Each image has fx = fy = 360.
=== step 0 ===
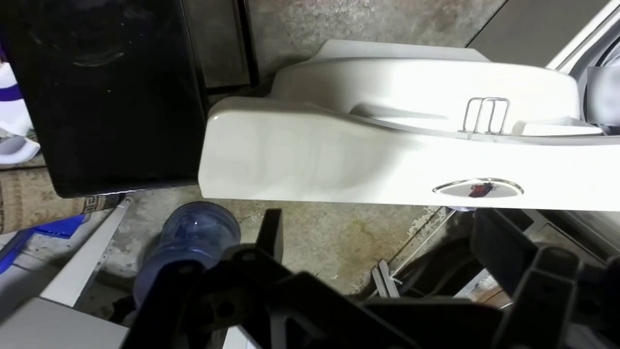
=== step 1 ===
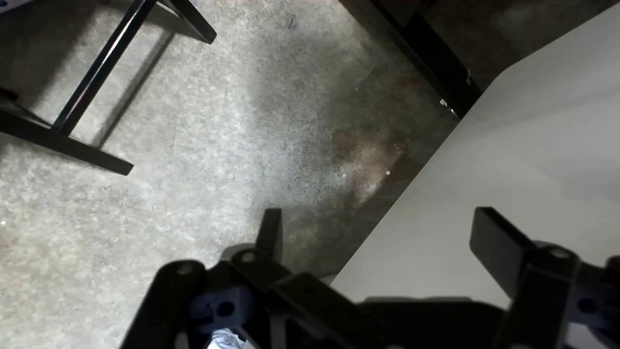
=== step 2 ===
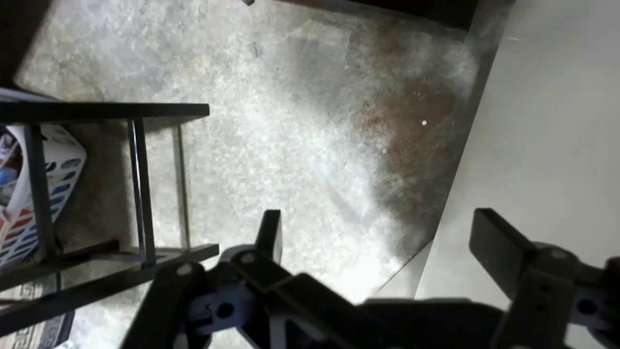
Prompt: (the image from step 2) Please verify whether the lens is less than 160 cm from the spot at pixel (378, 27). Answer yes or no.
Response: Yes.

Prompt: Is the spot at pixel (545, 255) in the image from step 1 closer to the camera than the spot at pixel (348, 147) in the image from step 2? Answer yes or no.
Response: Yes.

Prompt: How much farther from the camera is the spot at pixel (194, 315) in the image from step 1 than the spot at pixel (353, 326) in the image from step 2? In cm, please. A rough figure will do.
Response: 2 cm.

